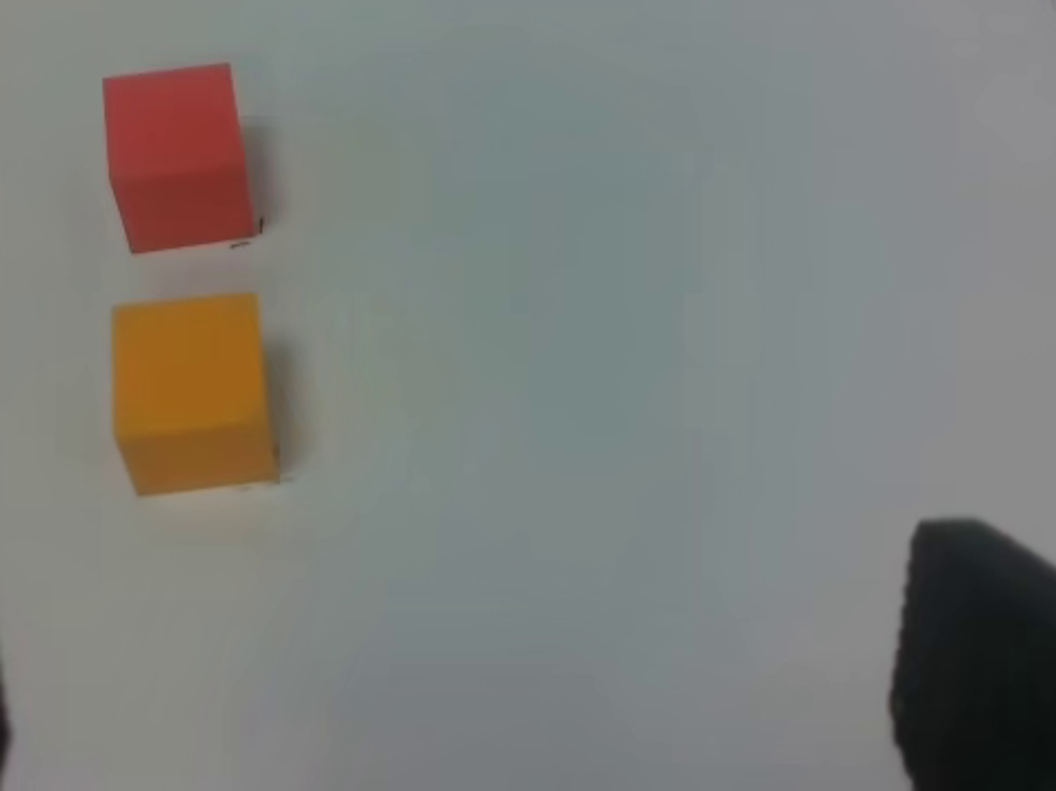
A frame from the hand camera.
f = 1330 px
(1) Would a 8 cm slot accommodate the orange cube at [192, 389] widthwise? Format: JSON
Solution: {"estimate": true}
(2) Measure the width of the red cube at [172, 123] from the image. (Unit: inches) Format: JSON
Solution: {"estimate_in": 1.5}
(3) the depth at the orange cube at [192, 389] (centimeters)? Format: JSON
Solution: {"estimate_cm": 35.4}
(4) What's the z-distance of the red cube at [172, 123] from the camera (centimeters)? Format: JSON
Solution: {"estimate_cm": 40.3}
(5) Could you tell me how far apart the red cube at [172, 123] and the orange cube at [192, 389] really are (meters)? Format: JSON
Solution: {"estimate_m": 0.091}
